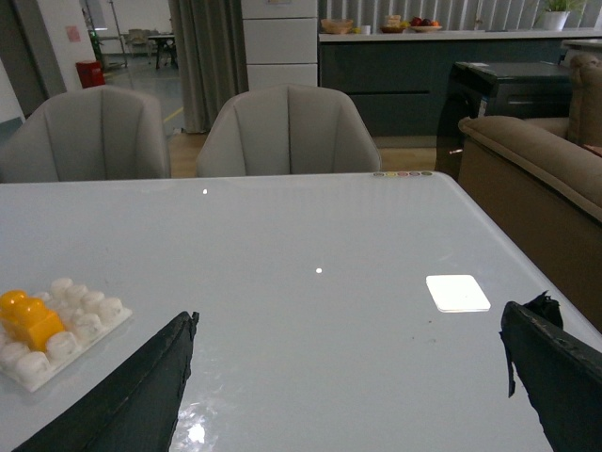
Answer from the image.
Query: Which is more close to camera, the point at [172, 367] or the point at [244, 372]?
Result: The point at [172, 367]
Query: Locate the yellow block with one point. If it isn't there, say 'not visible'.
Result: [29, 320]
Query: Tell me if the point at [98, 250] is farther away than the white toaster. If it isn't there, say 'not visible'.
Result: not visible
